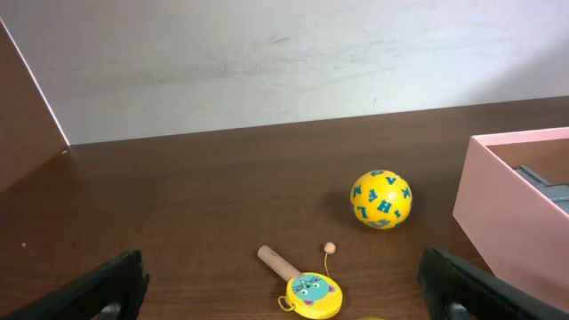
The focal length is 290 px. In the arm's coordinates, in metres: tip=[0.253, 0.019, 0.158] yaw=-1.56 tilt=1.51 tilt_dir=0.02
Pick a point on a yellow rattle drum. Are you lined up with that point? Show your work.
Yellow rattle drum: at (306, 289)
Where the gripper would land if it went straight down: below the image
Offset right in the image ≈ 0.000 m
Offset up in the image ≈ 0.102 m
Image right, in the arm's axes = (cos(yaw), sin(yaw)) = (cos(-1.56), sin(-1.56)) = (0.011, -1.000)
Image up, in the arm's axes = (-sin(yaw), cos(yaw)) = (1.000, 0.011)
Move = offset right · image right + offset up · image up = 0.000 · (0.011, -1.000) + 0.102 · (1.000, 0.011) = (0.102, 0.001) m
Target = tip + move = (0.253, 0.019) + (0.102, 0.001) = (0.355, 0.020) m
Distance to move = √(0.102² + 0.001²) = 0.102 m
Lined up (within 0.02 m)? 0.102 ≥ 0.02, so no
